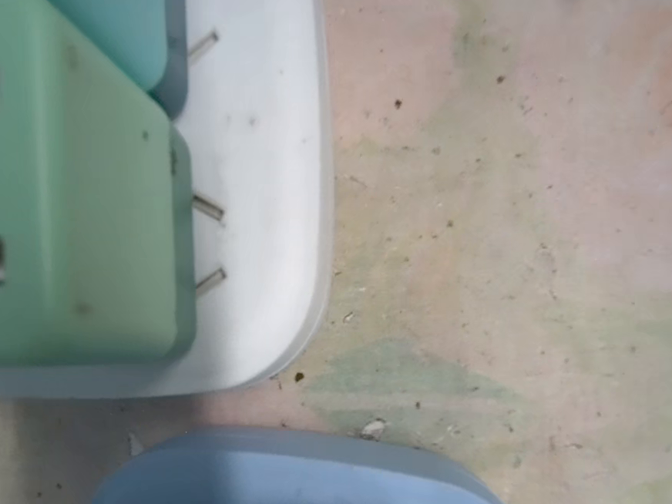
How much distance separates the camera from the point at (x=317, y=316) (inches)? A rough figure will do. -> Close to 4 inches.
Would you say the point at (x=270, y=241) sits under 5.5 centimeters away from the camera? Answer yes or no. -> no
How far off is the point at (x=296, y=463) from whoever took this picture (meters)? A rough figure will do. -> Depth: 0.09 meters.
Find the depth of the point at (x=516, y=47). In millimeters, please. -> It's roughly 131 millimeters from the lens.
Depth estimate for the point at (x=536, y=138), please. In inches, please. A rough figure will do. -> About 5 inches.
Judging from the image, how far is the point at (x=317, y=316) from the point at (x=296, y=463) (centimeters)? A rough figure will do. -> 3 centimeters or so.
